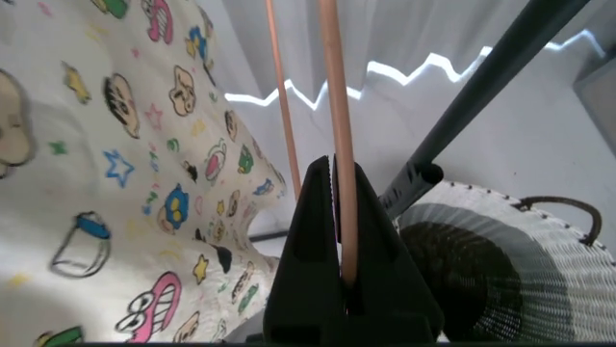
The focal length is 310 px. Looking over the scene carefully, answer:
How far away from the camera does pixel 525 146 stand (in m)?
1.108

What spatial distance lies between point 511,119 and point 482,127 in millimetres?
116

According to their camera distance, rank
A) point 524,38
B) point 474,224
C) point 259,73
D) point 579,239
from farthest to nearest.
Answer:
point 259,73, point 474,224, point 579,239, point 524,38

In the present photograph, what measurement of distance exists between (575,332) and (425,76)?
89.8cm

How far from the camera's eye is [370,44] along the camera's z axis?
0.989 m

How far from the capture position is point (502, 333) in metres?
0.838

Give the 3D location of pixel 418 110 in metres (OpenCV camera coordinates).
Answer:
(0.425, -0.229, 1.159)

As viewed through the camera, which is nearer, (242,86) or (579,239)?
(579,239)

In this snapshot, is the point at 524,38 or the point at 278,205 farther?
the point at 278,205

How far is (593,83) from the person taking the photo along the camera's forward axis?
1086 mm

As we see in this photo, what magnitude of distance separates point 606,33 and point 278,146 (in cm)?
128.2

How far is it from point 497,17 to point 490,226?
680mm

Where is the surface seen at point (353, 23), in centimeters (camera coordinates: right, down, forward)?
(14.1, -42.1, 88.2)

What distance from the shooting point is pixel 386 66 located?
1144mm

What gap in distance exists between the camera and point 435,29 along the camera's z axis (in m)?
0.992

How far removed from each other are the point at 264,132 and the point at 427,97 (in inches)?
24.81

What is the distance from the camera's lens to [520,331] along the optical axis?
31.34 inches

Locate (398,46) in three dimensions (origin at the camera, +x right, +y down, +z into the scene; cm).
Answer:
(31.9, -42.1, 104.5)

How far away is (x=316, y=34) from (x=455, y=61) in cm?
61.7

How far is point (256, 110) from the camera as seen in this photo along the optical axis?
1.170 meters

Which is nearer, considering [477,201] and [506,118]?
[477,201]

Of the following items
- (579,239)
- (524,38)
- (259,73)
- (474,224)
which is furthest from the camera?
(259,73)

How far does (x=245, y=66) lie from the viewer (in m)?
0.953
